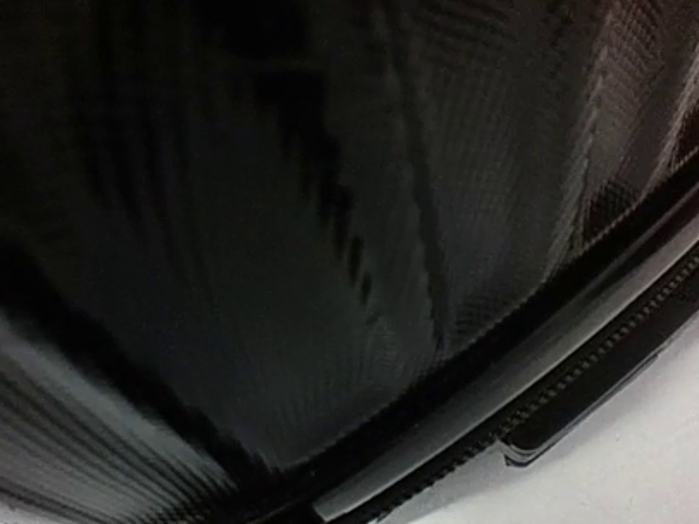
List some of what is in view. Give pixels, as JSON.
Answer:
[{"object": "shell", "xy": [279, 164]}]

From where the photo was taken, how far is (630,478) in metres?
0.178

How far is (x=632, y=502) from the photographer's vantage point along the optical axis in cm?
17.4

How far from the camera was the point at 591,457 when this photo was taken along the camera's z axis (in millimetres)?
184

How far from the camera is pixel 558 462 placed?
7.31 inches

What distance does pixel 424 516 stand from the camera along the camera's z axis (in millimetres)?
185

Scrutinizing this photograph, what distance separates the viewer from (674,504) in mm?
170

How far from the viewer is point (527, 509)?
0.180m
